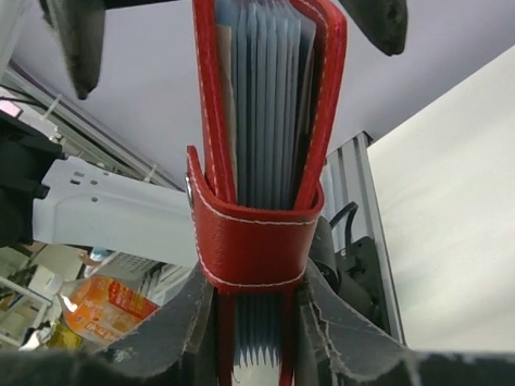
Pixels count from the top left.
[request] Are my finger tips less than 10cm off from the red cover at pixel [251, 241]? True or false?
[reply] True.
